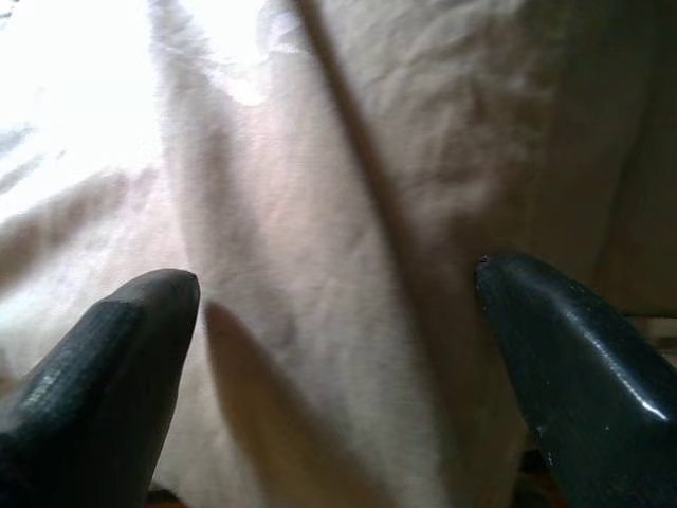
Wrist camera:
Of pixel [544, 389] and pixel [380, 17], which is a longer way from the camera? pixel [380, 17]
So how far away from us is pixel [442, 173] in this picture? 10.4 cm
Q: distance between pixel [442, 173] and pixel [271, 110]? 4.8 cm
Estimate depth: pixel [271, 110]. 11.2 cm
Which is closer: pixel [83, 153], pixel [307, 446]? pixel [307, 446]
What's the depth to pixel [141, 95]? 12.7 cm
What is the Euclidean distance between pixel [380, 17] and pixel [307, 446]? 10.9 cm
